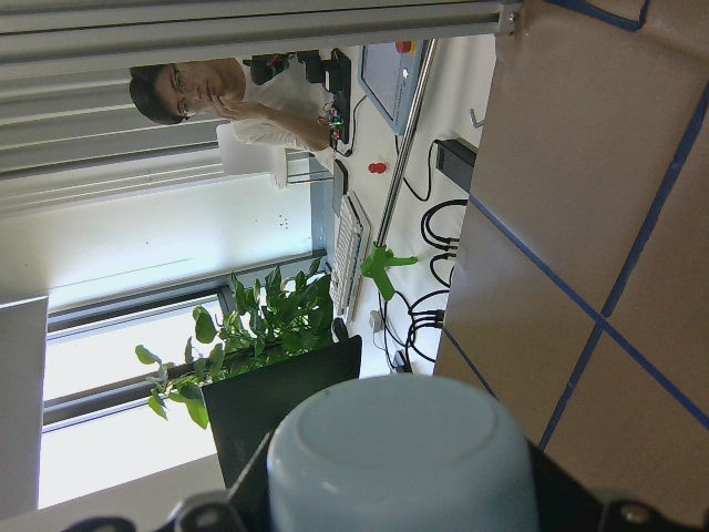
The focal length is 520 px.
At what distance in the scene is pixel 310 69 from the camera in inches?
44.90

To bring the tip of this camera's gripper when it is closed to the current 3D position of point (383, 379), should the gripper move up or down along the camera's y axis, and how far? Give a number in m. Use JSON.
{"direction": "up", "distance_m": 0.027}

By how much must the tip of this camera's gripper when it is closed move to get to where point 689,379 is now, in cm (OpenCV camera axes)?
(25.9, 3.5, 25.7)

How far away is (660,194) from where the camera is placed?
405 mm

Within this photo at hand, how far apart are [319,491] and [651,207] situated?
1.340 feet

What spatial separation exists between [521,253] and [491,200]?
0.247ft

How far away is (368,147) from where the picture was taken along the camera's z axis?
1.109 meters

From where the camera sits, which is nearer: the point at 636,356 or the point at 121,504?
the point at 636,356

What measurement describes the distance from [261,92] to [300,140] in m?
0.174

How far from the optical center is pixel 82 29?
1.207ft

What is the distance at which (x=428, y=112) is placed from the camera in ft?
2.788

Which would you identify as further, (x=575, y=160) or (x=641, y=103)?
(x=575, y=160)

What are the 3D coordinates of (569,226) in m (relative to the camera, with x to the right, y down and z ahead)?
(0.209, -0.039, 0.506)

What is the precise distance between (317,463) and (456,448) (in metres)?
0.029

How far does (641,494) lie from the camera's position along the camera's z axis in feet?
1.622

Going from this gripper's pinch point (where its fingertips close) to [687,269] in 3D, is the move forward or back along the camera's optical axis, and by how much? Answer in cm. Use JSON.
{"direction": "forward", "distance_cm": 23.8}

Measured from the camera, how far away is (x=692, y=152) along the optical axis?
37.3 cm

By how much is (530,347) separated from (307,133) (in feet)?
3.533

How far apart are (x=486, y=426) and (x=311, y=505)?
4.2cm

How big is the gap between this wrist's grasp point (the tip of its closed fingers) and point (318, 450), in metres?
0.056

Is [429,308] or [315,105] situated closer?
[429,308]

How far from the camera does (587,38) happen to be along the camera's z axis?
0.435 meters

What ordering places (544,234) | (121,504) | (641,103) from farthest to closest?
(121,504) > (544,234) > (641,103)

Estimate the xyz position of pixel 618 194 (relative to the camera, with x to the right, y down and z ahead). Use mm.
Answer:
(226, -62, 443)

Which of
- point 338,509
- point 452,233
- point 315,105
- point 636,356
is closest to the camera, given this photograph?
point 338,509

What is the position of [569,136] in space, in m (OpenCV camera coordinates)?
(0.198, -0.120, 0.480)

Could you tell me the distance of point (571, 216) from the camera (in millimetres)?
501
